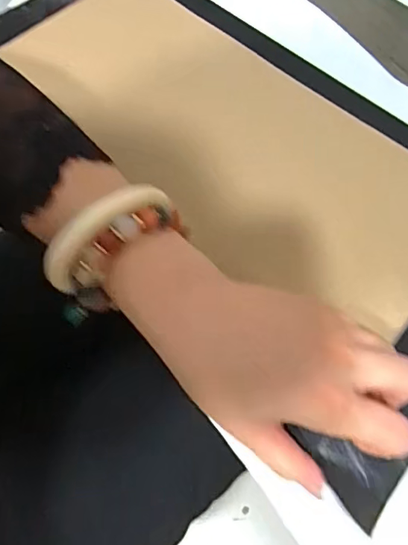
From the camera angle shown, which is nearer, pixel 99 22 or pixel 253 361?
pixel 253 361

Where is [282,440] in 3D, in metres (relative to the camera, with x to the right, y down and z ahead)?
(0.043, 0.088, 0.265)

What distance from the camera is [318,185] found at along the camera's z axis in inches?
13.20

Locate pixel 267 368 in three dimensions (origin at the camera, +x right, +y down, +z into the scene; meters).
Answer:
(0.031, 0.045, 0.236)

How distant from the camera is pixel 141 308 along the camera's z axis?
0.245 m

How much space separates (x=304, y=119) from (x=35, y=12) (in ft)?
0.908

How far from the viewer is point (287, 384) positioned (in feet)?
0.765

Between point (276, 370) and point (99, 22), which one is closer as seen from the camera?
point (276, 370)

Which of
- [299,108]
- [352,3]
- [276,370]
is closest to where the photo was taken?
[276,370]

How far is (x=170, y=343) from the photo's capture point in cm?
24.4

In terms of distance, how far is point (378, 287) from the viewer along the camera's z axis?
1.027 ft

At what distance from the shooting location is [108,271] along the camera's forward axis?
0.245 meters

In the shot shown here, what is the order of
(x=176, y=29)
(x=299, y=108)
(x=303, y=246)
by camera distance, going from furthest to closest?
1. (x=176, y=29)
2. (x=299, y=108)
3. (x=303, y=246)

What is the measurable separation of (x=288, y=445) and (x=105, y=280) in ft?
0.433

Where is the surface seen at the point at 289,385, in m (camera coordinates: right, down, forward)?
(0.042, 0.053, 0.233)

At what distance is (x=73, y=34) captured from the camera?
0.409m

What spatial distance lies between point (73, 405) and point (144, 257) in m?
0.245

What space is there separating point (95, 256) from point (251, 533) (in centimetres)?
84.6

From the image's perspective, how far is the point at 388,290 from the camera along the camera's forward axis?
31.3 cm

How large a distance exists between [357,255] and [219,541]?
790 mm

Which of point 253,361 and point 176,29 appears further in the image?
point 176,29

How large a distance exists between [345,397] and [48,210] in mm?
181

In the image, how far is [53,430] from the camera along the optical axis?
17.07 inches
